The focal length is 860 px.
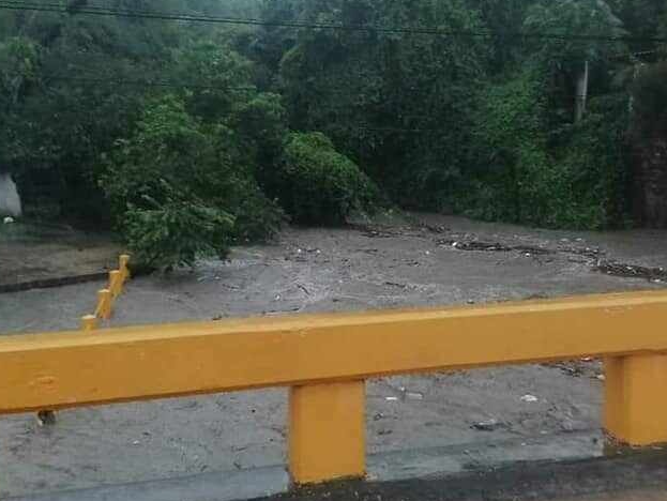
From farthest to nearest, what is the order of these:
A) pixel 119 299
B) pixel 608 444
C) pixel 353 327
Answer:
1. pixel 119 299
2. pixel 608 444
3. pixel 353 327

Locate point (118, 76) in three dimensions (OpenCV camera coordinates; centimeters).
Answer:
(-573, -463, 2295)

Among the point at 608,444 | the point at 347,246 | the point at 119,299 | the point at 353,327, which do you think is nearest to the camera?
the point at 353,327

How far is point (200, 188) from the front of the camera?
62.5 feet

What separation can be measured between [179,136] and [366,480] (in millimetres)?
16068

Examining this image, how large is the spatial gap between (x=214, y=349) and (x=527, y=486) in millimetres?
1422

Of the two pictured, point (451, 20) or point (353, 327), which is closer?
point (353, 327)

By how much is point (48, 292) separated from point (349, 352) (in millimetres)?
12669

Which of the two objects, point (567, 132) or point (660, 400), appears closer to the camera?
point (660, 400)

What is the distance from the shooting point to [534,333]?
11.6 ft

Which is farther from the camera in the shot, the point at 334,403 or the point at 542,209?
the point at 542,209

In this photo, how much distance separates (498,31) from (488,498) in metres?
30.8

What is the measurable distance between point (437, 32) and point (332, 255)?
30.7 feet

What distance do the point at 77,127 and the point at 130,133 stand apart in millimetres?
1331

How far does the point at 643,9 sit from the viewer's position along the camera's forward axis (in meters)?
27.2

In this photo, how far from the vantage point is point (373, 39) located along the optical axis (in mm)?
30918

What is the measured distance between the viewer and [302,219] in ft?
89.5

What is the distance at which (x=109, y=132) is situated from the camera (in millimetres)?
22994

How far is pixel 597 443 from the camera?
3.97 m

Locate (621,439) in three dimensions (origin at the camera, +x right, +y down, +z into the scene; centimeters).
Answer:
(130, 85, 390)

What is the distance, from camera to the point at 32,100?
2237 cm

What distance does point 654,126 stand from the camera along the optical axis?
2462 cm

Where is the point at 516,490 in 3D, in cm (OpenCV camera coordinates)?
(74, 98, 352)
